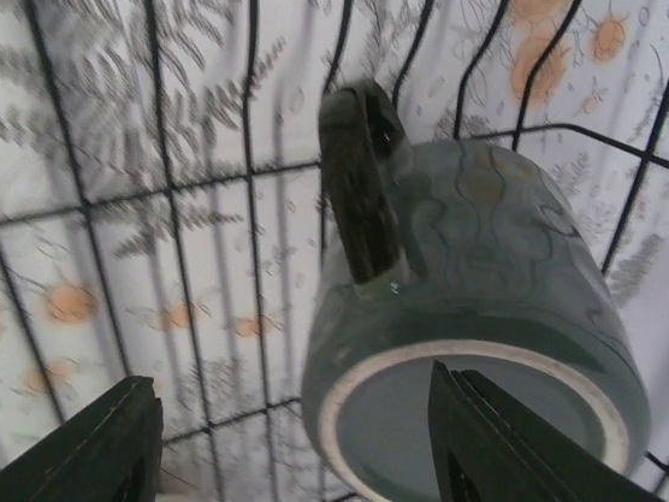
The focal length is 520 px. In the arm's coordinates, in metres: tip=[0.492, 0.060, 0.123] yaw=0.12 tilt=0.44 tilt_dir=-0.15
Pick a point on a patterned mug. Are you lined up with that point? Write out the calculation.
Patterned mug: at (461, 285)
Spot straight below the gripper: (177, 163)
Gap right in the picture ~ 0.049 m
Gap up in the picture ~ -0.002 m
Picture right, in the arm's axes = (cos(yaw), sin(yaw)) = (cos(0.12), sin(0.12)) = (0.993, 0.120)
Picture up, in the arm's axes = (-sin(yaw), cos(yaw)) = (-0.120, 0.993)
Move = gap right * picture right + gap up * picture up = 0.049 * (0.993, 0.120) + (-0.002) * (-0.120, 0.993) = (0.049, 0.004) m
New position = tip + move = (0.492, 0.060) + (0.049, 0.004) = (0.541, 0.064) m
Distance to move = sqrt(0.049**2 + 0.004**2) = 0.049 m
Lined up (within 0.02 m)? 0.049 >= 0.02, so no
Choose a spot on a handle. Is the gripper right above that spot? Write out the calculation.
Handle: at (362, 135)
Spot straight below the gripper: (177, 163)
Gap right in the picture ~ 0.040 m
Gap up in the picture ~ 0.024 m
Picture right, in the arm's axes = (cos(yaw), sin(yaw)) = (cos(0.12), sin(0.12)) = (0.993, 0.120)
Picture up, in the arm's axes = (-sin(yaw), cos(yaw)) = (-0.120, 0.993)
Move = gap right * picture right + gap up * picture up = 0.040 * (0.993, 0.120) + 0.024 * (-0.120, 0.993) = (0.037, 0.029) m
New position = tip + move = (0.492, 0.060) + (0.037, 0.029) = (0.529, 0.089) m
Distance to move = sqrt(0.037**2 + 0.029**2) = 0.047 m
Lined up (within 0.02 m)? 0.047 >= 0.02, so no
